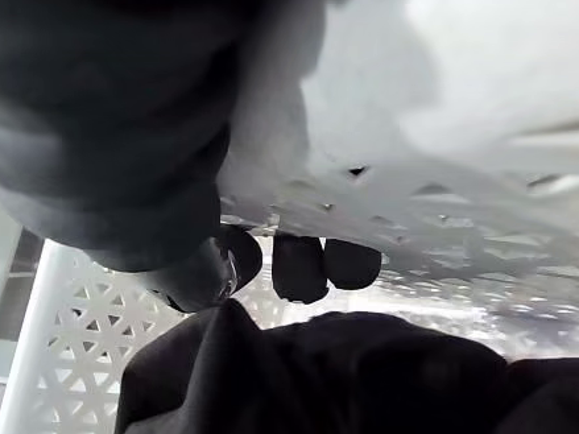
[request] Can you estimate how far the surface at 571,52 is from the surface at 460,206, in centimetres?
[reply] approx 3.8 cm
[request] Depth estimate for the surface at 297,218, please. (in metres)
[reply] Somewhere near 0.106 m.
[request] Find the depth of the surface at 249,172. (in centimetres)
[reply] Its depth is about 8.6 cm.
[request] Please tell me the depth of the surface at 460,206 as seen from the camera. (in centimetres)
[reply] It's 7.3 cm away.
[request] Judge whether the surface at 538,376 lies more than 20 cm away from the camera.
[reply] No.
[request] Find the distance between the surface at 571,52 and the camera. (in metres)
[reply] Estimated at 0.038 m.
